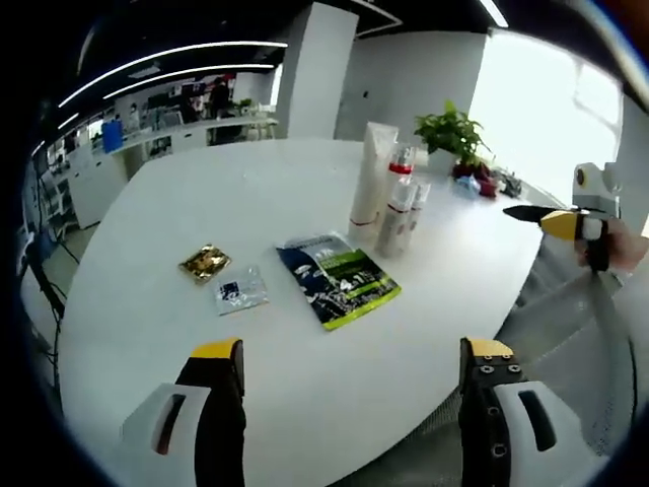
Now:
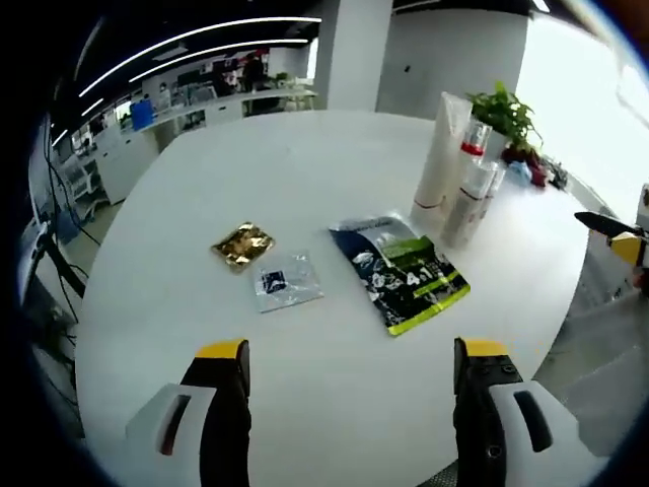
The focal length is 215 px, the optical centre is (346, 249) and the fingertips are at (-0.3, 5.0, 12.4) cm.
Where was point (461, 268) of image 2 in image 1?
[393, 273]
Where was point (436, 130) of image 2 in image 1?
[364, 154]
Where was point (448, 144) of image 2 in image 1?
[375, 166]
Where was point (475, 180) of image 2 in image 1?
[399, 195]
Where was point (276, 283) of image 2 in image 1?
[231, 293]
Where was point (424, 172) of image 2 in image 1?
[356, 193]
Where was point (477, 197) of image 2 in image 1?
[402, 210]
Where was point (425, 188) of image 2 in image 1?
[358, 207]
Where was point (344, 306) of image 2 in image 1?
[286, 309]
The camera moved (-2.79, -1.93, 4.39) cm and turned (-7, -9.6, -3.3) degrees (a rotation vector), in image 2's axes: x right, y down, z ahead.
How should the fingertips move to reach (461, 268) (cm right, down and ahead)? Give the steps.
Same point in image 1: (393, 273)
Lens distortion: too large to triangulate
Depth by eye ≈ 24.4 cm
Right of the camera ≈ 14.7 cm
Down from the camera ≈ 2.3 cm
Offset = (right, down, depth) - fingertips = (14.7, 2.3, 24.4) - (-0.3, 5.0, 12.4) = (15.0, -2.7, 12.0) cm
Between the fingers? no
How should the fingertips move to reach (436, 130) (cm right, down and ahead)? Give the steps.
Same point in image 1: (364, 154)
Lens distortion: too large to triangulate
Depth by eye ≈ 20.0 cm
Right of the camera ≈ 10.2 cm
Down from the camera ≈ -13.5 cm
Offset = (right, down, depth) - fingertips = (10.2, -13.5, 20.0) - (-0.3, 5.0, 12.4) = (10.5, -18.5, 7.6) cm
Between the fingers? no
